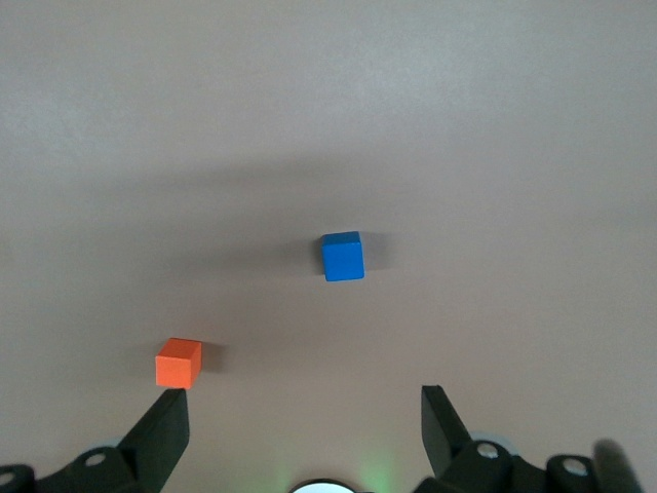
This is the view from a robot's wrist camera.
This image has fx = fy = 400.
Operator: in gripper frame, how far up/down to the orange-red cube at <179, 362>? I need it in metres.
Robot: The gripper should go 0.143 metres down.
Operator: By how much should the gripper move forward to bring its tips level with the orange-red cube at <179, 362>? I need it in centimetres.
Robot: Still 37.4 centimetres.
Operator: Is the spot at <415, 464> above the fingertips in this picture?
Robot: No.
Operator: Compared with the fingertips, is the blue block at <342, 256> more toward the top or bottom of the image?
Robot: The blue block at <342, 256> is nearer the top of the image than the fingertips.
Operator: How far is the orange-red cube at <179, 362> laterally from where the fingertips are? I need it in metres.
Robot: 0.197 metres to the left.
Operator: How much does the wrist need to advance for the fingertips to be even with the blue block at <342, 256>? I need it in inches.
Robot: 13.2 inches along the approach axis.
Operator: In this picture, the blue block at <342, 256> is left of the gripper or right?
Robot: Should be right.
